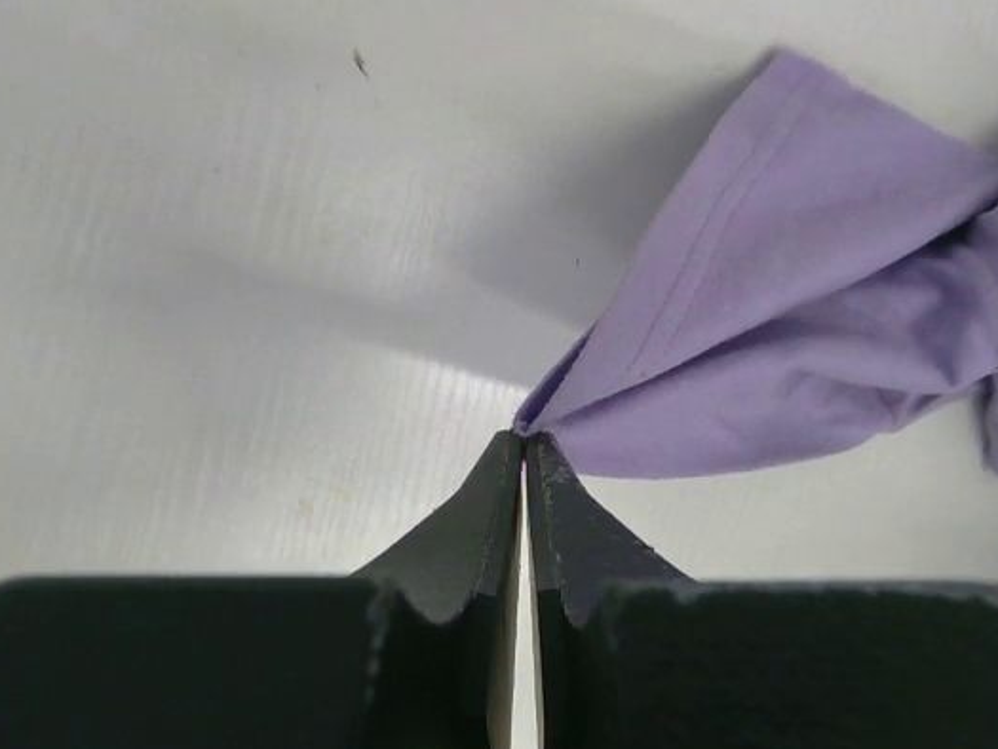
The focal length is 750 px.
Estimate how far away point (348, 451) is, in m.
0.23
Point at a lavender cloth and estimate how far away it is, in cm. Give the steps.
Position in the image: (844, 268)
Opposite edges: (826, 453), (843, 80)
Span in pixels = √((843 − 826)² + (453 − 80)²) = 373 px
Actual span ≈ 12.8 cm
Distance = focal length × actual span ÷ span in pixels = 750 × 12.8 ÷ 373 = 25.7 cm
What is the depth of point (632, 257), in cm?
24.8
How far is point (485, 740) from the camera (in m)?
0.06
